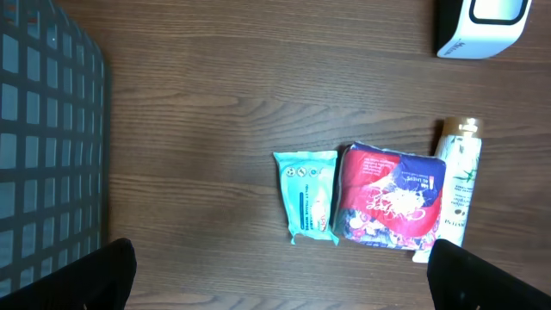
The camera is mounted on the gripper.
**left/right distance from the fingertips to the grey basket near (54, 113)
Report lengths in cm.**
20.4 cm to the left.

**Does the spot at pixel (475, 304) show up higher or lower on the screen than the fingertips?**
Lower.

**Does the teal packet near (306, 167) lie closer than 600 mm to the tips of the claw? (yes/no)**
Yes.

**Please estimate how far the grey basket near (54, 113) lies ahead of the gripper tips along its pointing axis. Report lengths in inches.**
6.9 in.

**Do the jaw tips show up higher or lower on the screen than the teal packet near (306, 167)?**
Lower.

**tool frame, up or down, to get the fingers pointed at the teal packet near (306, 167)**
Down.

